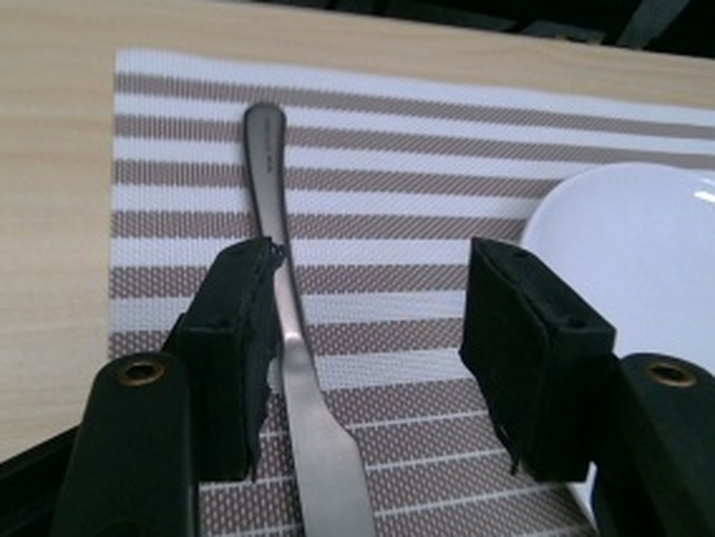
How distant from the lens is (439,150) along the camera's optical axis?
244mm

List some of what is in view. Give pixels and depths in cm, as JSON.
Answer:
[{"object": "white plate", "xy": [701, 283], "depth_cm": 23.9}, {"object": "steel knife", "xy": [270, 177], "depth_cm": 20.4}, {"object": "striped placemat", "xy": [399, 144], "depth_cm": 23.8}]

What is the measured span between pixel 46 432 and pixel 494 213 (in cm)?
18.1

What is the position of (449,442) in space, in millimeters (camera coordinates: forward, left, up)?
(174, -29, -55)

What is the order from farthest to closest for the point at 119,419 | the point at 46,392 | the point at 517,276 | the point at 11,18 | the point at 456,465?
the point at 11,18, the point at 456,465, the point at 46,392, the point at 517,276, the point at 119,419

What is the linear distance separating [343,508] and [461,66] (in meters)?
0.222

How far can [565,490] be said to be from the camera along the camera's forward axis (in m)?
0.178

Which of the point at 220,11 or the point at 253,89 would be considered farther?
the point at 220,11

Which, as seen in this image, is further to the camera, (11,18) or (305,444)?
(11,18)

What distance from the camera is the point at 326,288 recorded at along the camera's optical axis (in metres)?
0.190

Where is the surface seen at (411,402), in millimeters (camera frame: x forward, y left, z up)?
(178, -17, -43)

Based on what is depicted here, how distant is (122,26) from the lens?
22.6 centimetres

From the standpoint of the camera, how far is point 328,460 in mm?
156

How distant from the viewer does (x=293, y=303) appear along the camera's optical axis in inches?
6.97

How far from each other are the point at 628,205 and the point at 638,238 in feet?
0.049

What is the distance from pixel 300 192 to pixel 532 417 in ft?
0.477

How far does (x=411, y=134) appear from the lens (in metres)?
0.244

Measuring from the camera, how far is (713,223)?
255 millimetres
